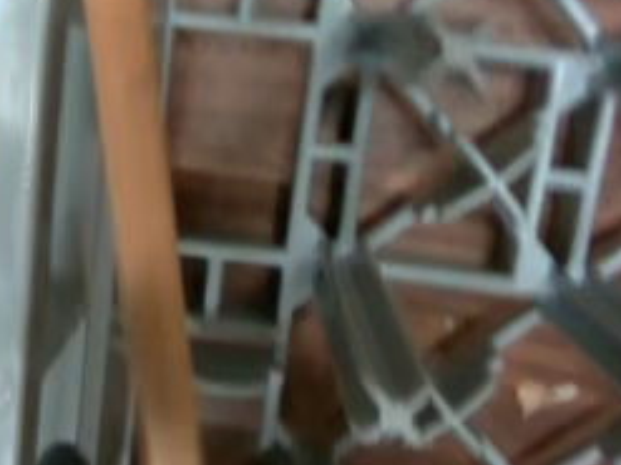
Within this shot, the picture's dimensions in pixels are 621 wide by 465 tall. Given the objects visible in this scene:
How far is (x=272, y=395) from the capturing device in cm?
20.3

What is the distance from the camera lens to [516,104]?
19.5cm

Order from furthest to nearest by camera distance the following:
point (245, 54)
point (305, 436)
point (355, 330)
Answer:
1. point (305, 436)
2. point (245, 54)
3. point (355, 330)

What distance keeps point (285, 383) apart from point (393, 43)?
0.090 metres

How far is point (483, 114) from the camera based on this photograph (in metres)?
0.196

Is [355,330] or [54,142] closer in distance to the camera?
[54,142]

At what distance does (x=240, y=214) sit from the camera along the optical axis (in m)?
0.198

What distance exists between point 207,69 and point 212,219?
3.6 centimetres

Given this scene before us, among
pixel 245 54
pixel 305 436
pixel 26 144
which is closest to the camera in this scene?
pixel 26 144

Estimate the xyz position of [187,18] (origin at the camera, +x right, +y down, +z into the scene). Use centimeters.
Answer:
(-2.8, -4.9, 18.2)

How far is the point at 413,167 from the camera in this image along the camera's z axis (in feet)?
0.649

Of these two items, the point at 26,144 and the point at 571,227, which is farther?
the point at 571,227

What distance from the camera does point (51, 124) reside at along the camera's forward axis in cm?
10.4

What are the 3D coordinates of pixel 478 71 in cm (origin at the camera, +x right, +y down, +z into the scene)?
(3.7, -3.7, 19.2)

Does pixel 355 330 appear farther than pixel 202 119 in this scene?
No

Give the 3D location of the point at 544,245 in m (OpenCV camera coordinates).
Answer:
(0.053, 0.003, 0.204)

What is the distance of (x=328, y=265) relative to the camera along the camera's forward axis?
0.610 feet

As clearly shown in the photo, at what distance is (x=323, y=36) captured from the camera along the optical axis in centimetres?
18.3

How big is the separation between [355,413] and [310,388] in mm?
88

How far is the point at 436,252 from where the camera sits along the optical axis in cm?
20.3

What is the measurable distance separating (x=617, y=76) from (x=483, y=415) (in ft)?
0.293

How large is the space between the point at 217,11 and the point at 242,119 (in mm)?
26

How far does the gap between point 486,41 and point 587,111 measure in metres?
0.027
